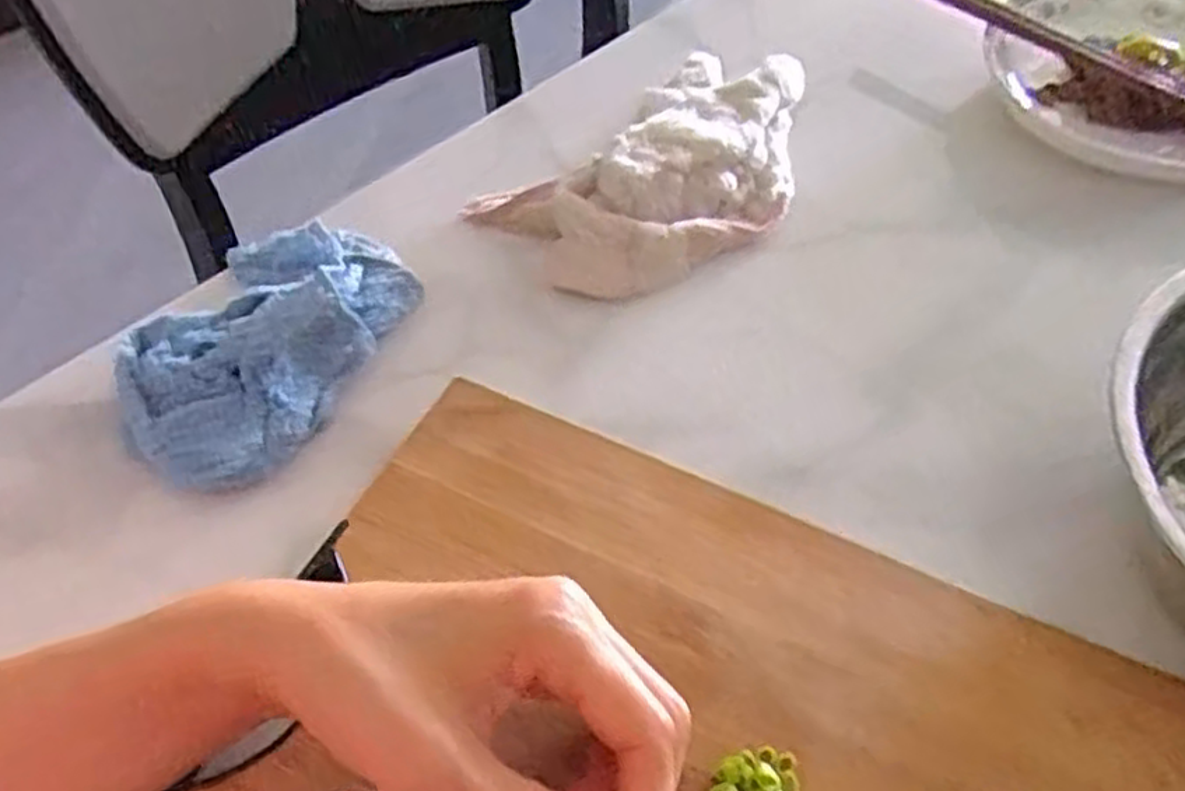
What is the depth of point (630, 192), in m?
0.448
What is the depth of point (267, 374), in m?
0.392
